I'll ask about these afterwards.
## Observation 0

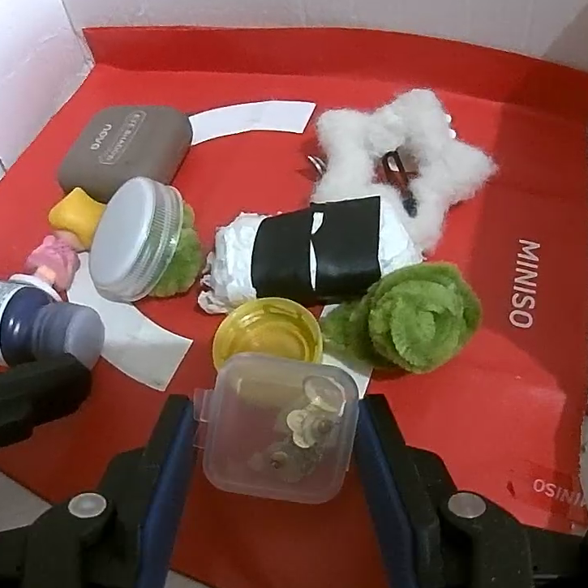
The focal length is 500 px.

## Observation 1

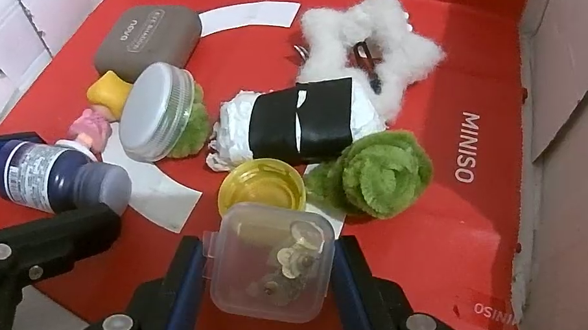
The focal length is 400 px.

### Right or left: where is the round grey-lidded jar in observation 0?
left

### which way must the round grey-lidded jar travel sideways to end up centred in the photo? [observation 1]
right

